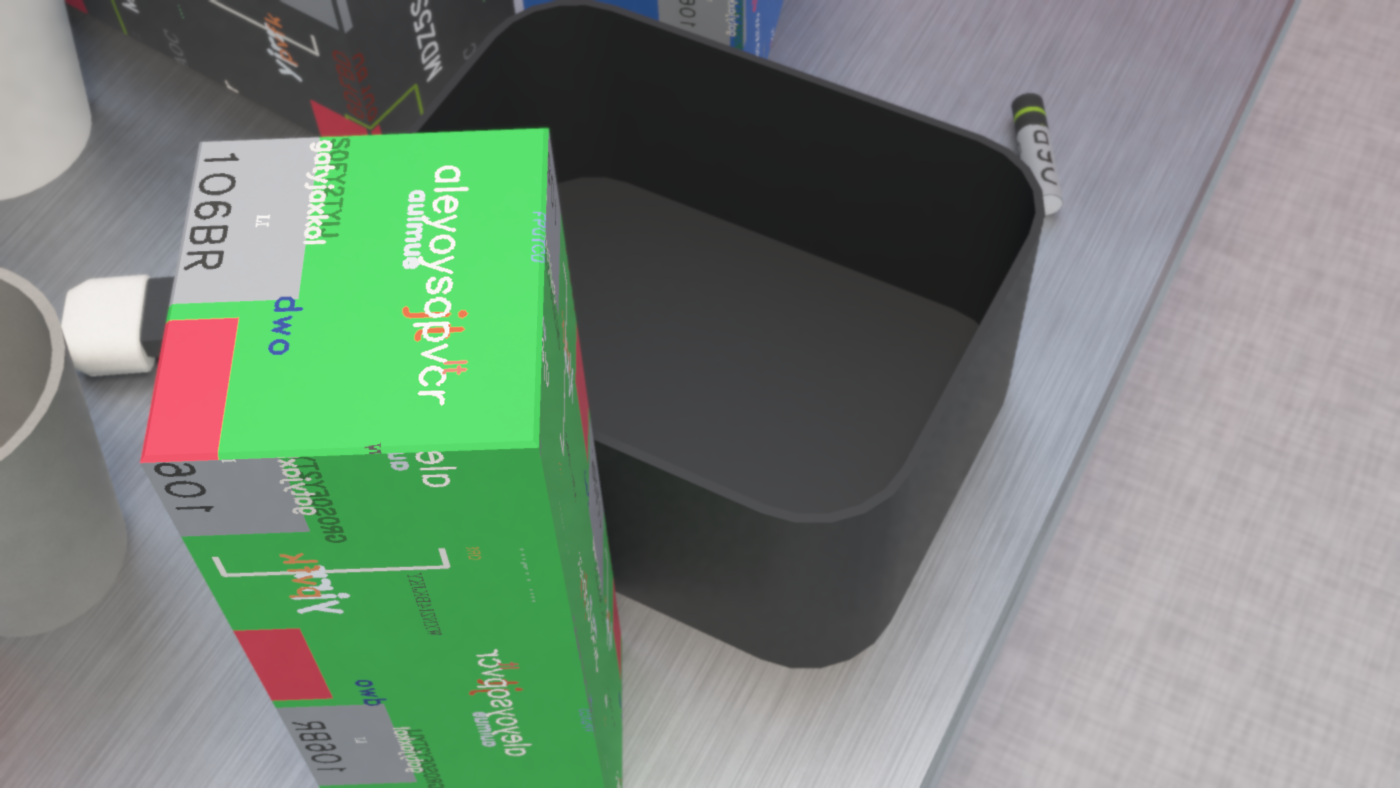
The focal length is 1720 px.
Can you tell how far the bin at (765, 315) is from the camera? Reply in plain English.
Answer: Close to 52.1 cm.
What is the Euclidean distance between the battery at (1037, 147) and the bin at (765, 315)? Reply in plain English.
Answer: 10.6 cm
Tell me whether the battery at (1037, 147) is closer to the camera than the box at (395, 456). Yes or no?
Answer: No.
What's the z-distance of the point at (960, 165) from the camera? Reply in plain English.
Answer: It's 47.0 cm away.
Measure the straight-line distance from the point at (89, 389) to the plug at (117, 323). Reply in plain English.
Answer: Around 2.4 cm, point to point.
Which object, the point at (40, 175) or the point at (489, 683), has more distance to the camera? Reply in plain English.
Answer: Looks like the point at (40, 175).
